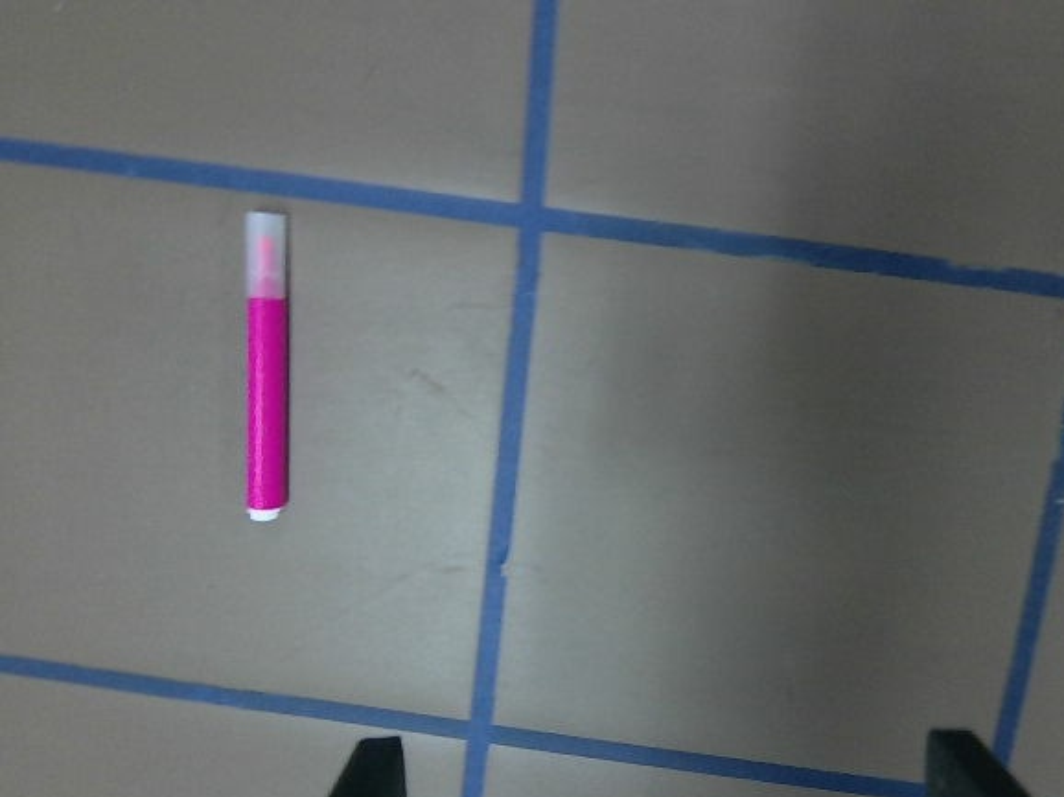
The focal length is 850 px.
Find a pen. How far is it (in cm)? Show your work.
Position in the image: (267, 369)
Endpoints: (266, 212), (266, 519)
Apparent span = 519 - 212 = 307 px
Actual span ≈ 13.2 cm
Distance = focal length · actual span / apparent span = 850 · 13.2 / 307 = 36.5 cm
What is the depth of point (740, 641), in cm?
39.3
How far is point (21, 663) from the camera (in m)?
0.404
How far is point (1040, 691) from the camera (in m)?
0.393
